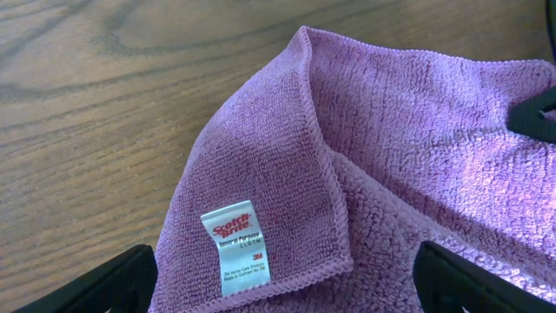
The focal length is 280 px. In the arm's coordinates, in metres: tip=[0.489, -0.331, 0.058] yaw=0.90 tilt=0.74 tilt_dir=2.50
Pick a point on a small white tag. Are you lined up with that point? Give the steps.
Small white tag: pixel (230, 223)
Spot straight below the gripper: (278, 255)
Gap right in the image ≈ -0.020 m
Gap up in the image ≈ 0.012 m
Image right, in the arm's axes = (cos(yaw), sin(yaw)) = (cos(0.90), sin(0.90)) = (0.622, 0.783)
Image up, in the arm's axes = (-sin(yaw), cos(yaw)) = (-0.783, 0.622)
Move = gap right * image right + gap up * image up = -0.020 * (0.622, 0.783) + 0.012 * (-0.783, 0.622) = (-0.022, -0.008) m
Goal = tip + move = (0.489, -0.331) + (-0.022, -0.008) = (0.467, -0.339) m
Length of the move = sqrt((-0.022)^2 + (-0.008)^2) = 0.023 m
Lined up (within 0.02 m)? 0.023 >= 0.02, so no
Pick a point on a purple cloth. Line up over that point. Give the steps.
Purple cloth: pixel (360, 140)
Spot straight below the gripper: (278, 255)
Gap right in the image ≈ 0.044 m
Gap up in the image ≈ 0.060 m
Image right, in the arm's axes = (cos(yaw), sin(yaw)) = (cos(0.90), sin(0.90)) = (0.622, 0.783)
Image up, in the arm's axes = (-sin(yaw), cos(yaw)) = (-0.783, 0.622)
Move = gap right * image right + gap up * image up = 0.044 * (0.622, 0.783) + 0.060 * (-0.783, 0.622) = (-0.020, 0.072) m
Goal = tip + move = (0.489, -0.331) + (-0.020, 0.072) = (0.469, -0.259) m
Length of the move = sqrt((-0.020)^2 + 0.072^2) = 0.075 m
Lined up before the move (within 0.02 m)? 0.075 >= 0.02, so no
